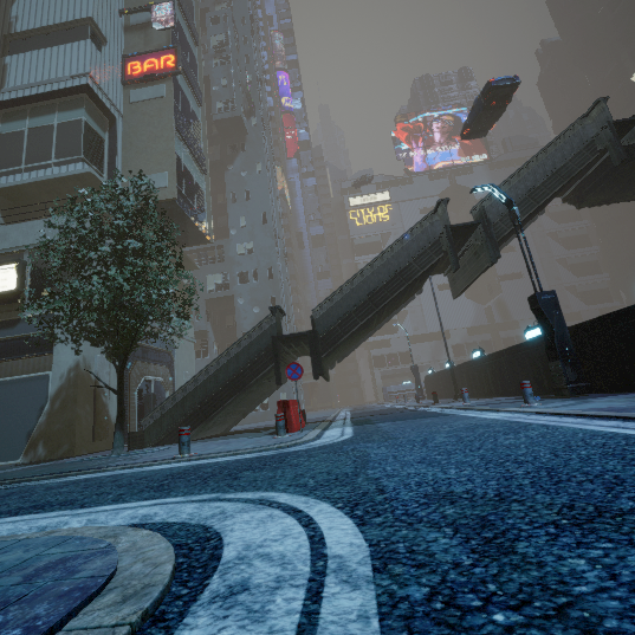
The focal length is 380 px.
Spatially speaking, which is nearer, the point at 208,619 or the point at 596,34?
the point at 208,619

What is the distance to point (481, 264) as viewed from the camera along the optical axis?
14184 millimetres

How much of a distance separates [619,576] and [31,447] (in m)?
17.9

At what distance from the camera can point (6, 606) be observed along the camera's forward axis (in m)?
1.58

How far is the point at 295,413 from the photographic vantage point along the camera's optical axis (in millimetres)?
11576

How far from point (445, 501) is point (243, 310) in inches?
1357

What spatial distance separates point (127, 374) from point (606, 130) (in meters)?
22.3

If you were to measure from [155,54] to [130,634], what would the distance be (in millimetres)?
27725

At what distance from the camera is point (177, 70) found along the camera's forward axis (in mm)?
20891

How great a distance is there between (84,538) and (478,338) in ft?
269

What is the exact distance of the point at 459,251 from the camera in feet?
51.6

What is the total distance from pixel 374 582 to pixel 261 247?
37.0 metres

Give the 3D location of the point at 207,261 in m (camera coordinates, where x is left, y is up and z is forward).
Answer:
(11.41, 5.86, 38.38)

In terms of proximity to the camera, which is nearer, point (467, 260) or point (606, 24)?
point (467, 260)

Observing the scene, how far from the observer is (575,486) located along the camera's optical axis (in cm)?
242

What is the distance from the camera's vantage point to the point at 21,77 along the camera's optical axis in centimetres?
1813

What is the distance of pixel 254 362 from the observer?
44.7ft

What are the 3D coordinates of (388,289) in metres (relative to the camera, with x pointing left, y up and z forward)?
(-2.55, 1.09, 13.80)

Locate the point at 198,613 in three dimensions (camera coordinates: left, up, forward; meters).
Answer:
(0.46, -1.11, 1.49)

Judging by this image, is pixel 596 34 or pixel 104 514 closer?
pixel 104 514

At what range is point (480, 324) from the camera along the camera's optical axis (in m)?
77.3

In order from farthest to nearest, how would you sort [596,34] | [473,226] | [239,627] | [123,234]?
[596,34], [473,226], [123,234], [239,627]

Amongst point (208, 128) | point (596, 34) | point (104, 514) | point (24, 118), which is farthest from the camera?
point (596, 34)
